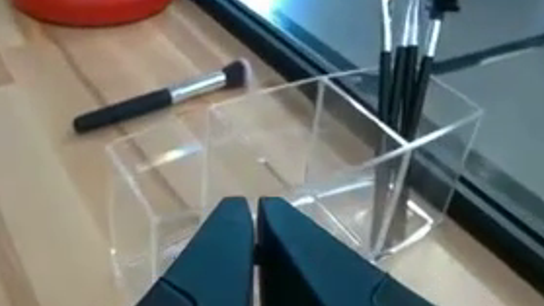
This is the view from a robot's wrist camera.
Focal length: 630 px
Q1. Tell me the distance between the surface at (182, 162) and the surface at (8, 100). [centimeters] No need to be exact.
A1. about 14 cm

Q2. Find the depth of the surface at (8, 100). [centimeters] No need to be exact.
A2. about 42 cm

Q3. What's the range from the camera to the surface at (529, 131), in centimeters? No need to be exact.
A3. about 203 cm

